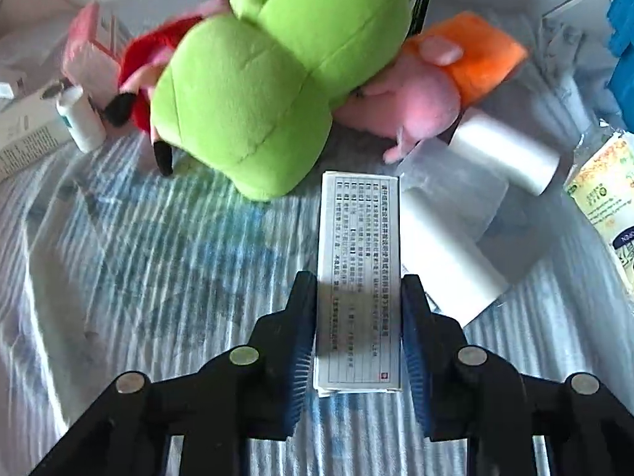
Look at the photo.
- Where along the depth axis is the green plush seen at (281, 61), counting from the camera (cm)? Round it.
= 22
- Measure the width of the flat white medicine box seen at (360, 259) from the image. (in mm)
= 25
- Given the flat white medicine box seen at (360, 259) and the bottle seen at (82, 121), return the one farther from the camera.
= bottle
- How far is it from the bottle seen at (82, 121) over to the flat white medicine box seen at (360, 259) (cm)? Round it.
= 30
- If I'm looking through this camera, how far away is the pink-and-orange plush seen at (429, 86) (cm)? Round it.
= 29
